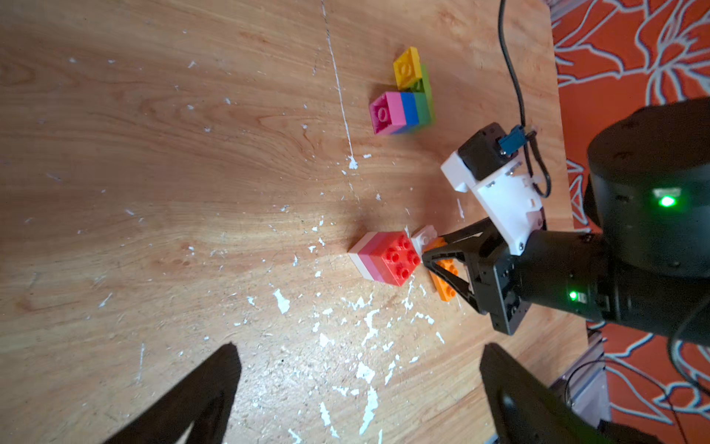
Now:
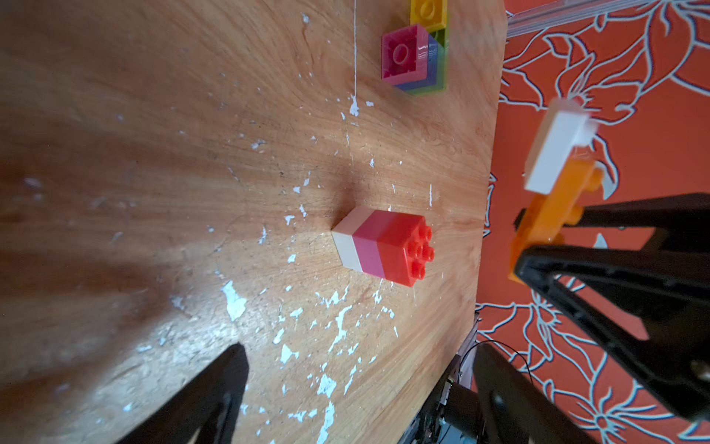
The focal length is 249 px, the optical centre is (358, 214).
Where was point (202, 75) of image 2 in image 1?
[250, 182]
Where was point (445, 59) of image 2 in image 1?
[428, 98]
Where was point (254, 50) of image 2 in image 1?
[275, 158]
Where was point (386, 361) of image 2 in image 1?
[433, 365]
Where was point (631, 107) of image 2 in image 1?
out of view
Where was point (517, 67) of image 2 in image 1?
[579, 41]
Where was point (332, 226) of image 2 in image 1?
[348, 249]
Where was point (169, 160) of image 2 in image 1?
[239, 228]
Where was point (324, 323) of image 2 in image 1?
[354, 322]
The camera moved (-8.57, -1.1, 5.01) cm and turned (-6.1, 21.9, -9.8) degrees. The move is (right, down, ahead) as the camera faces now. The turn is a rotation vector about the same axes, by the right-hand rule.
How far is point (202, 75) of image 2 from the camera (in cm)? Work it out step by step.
Match in image 1: (250, 182)
Lens distortion: small, but non-square pixels can throw off triangulation
Estimated depth ≈ 10.2 cm
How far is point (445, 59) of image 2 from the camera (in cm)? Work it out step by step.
Match in image 1: (428, 98)
Lens distortion: small, but non-square pixels can throw off triangulation
Estimated depth ≈ 22.6 cm
